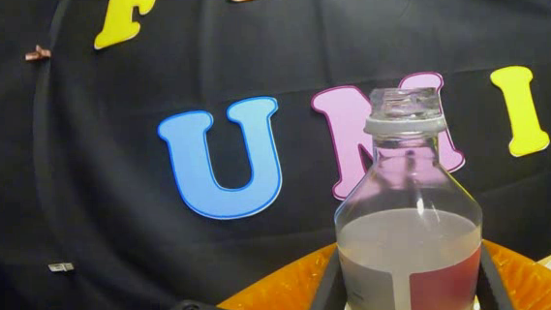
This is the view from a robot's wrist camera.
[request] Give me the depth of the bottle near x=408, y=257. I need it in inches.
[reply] 3.9 in or so.
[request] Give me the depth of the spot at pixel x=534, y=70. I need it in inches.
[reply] 27.4 in or so.
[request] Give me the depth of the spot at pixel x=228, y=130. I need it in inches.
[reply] 28.9 in or so.
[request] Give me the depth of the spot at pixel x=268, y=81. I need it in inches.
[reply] 29.1 in or so.
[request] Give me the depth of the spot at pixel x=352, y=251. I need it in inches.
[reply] 4.5 in or so.
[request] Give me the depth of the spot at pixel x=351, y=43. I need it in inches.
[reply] 29.1 in or so.
